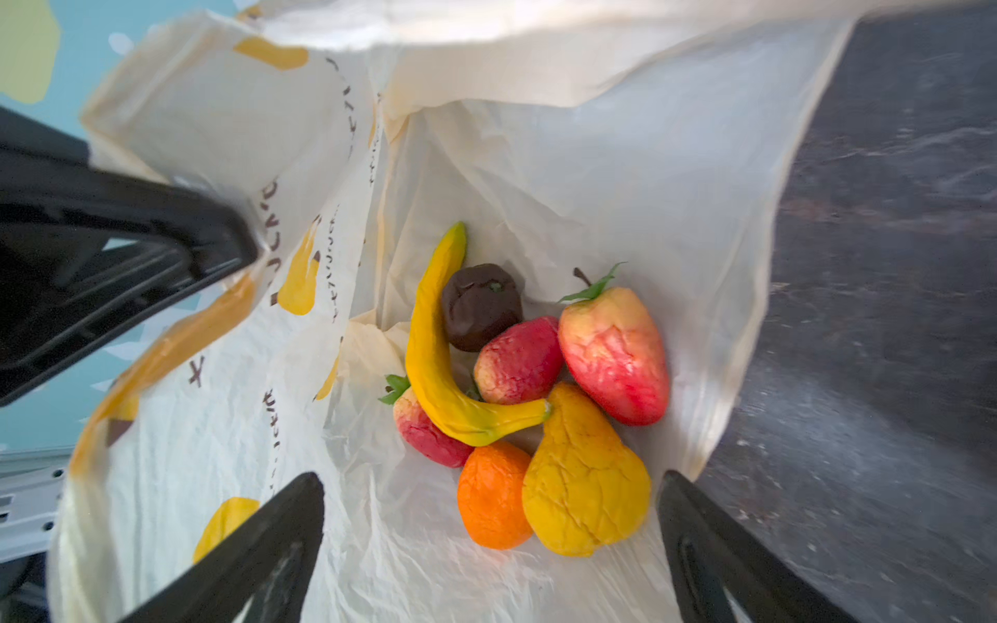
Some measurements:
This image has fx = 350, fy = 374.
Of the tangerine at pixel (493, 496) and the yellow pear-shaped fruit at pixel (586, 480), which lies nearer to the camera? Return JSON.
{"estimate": "yellow pear-shaped fruit"}
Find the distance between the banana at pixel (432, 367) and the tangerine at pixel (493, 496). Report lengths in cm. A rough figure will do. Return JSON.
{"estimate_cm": 9}
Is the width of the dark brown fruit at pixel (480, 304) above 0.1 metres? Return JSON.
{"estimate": false}
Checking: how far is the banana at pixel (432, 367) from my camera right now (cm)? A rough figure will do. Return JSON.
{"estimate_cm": 24}
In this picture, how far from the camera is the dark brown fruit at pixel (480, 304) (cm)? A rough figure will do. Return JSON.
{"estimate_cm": 24}
